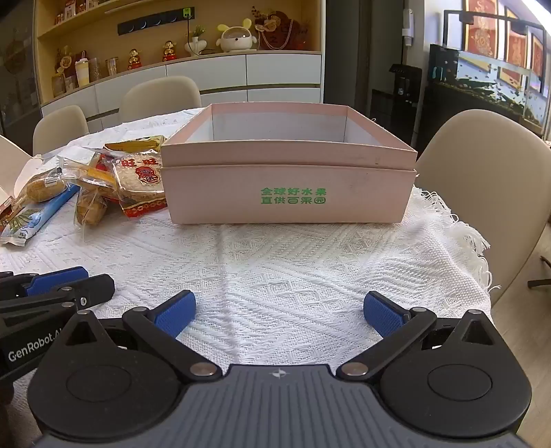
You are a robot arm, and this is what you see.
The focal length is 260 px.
nearer of point (436,145) and point (385,349): point (385,349)
point (287,347) z distance from camera: 141 mm
front-most of point (426,40), point (86,240): point (86,240)
